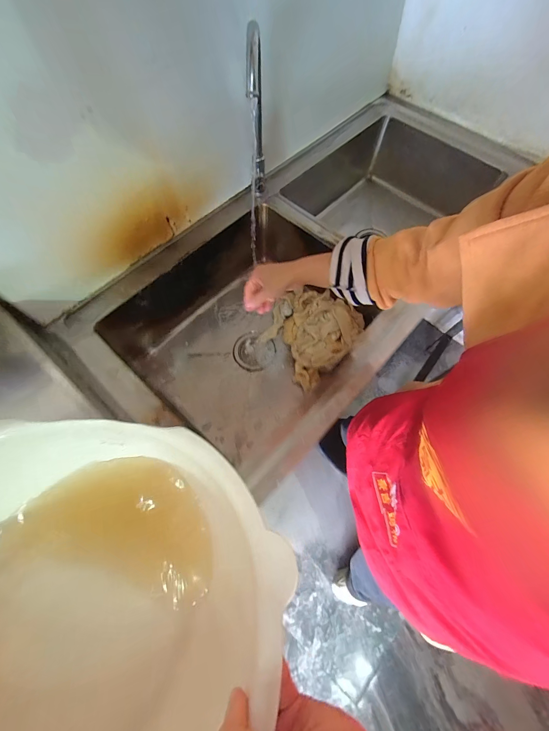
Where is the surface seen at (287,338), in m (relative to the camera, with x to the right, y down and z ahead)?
(0.034, -0.072, 0.776)

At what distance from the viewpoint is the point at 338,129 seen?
82.4cm

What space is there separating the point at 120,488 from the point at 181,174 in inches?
25.92

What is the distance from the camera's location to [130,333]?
0.684 meters

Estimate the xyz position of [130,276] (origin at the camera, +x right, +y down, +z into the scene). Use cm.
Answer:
(-30.6, -19.0, 62.3)

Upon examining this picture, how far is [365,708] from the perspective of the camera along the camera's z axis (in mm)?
900

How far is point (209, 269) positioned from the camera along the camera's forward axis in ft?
2.521

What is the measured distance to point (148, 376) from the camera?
76.6 centimetres

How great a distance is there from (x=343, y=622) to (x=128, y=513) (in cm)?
107.9

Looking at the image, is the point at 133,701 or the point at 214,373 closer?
the point at 133,701

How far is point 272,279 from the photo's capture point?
0.496m

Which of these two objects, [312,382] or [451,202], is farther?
[451,202]

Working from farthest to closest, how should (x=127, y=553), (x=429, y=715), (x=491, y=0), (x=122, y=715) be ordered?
(x=429, y=715) > (x=491, y=0) > (x=127, y=553) > (x=122, y=715)

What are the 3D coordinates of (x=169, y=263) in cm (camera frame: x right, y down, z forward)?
(-23.6, -23.1, 65.7)

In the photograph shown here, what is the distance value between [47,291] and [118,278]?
12.6 cm

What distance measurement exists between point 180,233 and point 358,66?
73.1 cm

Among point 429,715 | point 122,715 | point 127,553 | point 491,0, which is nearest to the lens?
point 122,715

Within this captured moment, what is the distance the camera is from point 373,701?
910 mm

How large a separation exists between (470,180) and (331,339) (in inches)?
23.68

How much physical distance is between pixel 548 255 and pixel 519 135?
2.960 ft

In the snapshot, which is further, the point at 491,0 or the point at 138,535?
the point at 491,0

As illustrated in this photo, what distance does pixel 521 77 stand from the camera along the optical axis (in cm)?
72.2

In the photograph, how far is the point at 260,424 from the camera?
28.47 inches
